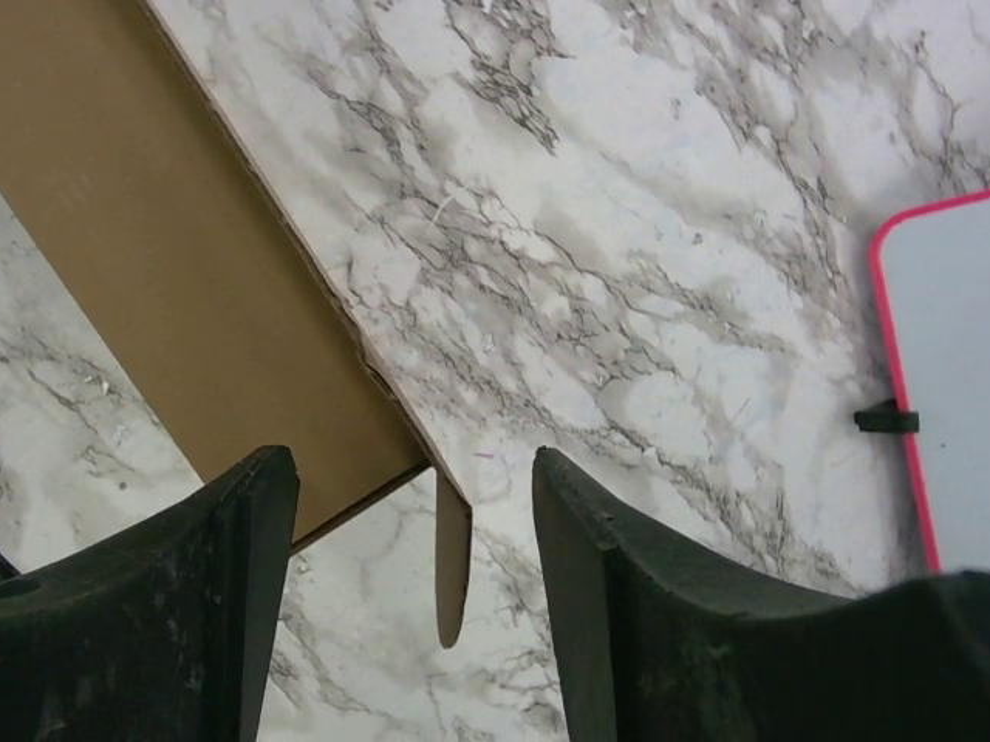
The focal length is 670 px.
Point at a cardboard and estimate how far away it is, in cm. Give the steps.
Location: (78, 107)
Edge pixels: (70, 289), (246, 166)
Span in pixels = √((246 − 70)² + (289 − 166)²) = 215 px
Real span ≈ 6.1 cm
Depth = focal length × real span ÷ span in pixels = 670 × 6.1 ÷ 215 = 19.0 cm
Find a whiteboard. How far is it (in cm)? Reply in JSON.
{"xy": [979, 255], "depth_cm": 37.7}
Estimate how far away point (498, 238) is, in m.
0.389
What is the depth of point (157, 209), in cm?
18.8
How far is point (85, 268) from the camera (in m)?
0.189
